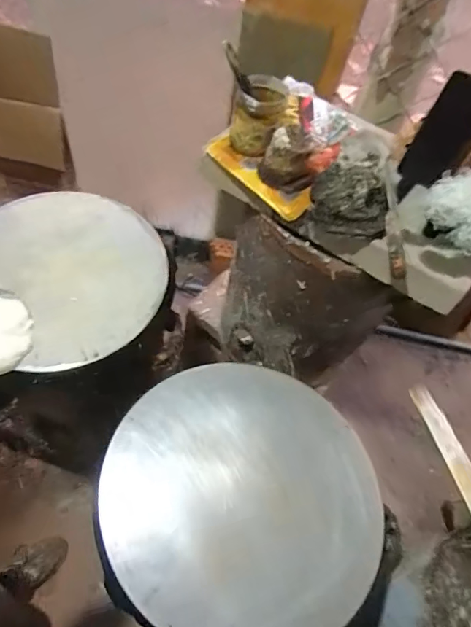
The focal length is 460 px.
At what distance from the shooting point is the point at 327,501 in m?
0.637

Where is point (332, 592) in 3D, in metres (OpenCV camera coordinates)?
(0.120, 0.357, 0.582)

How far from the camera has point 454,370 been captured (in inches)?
68.24

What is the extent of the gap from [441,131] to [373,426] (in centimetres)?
109.1

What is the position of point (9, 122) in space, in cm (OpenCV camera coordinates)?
(-74.3, -62.0, 143.3)

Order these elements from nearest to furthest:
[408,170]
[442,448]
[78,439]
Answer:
1. [442,448]
2. [408,170]
3. [78,439]

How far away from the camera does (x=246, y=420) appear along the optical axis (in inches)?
26.78

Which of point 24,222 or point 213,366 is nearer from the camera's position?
point 213,366

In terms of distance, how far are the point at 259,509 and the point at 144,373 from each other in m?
0.307

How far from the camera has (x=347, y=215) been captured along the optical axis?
0.720 meters

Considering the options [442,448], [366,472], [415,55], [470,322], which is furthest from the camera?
[470,322]

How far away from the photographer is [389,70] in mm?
1402

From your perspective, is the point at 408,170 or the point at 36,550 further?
the point at 36,550

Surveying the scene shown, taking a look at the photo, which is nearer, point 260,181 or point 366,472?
point 366,472

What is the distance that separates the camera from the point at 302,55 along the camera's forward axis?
4.341 ft

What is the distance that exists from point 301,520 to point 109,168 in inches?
62.07

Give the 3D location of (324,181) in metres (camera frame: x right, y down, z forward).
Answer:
(0.137, -0.210, 0.768)

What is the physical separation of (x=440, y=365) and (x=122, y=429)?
1.408 metres

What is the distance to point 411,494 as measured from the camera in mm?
1511

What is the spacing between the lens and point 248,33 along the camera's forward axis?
1275mm

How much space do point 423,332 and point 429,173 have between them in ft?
3.611

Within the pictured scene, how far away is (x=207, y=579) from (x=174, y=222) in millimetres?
1478

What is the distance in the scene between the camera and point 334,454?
673 mm
